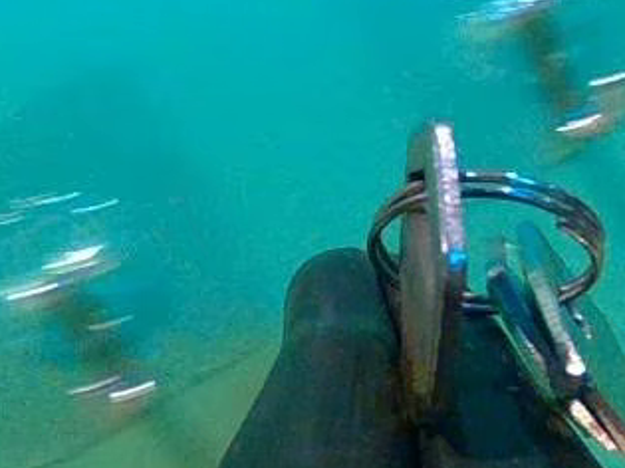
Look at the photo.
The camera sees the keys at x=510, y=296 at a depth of 0.077 m.
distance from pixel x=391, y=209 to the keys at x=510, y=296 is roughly 0.016 m
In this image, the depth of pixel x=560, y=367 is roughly 0.071 m.
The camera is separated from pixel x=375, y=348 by 0.077 m.
